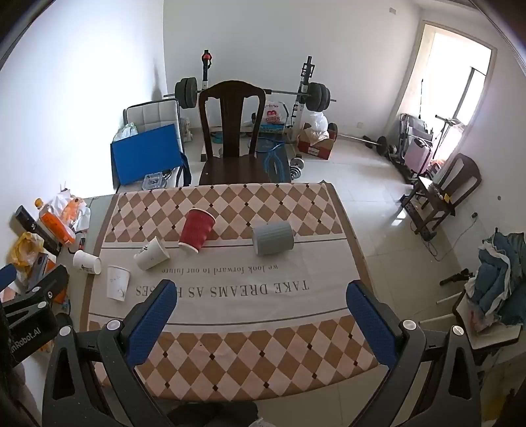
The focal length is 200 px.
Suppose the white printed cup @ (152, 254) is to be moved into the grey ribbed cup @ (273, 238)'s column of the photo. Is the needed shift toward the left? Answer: No.
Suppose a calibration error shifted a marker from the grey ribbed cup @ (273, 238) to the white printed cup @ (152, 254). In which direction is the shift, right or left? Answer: Left.
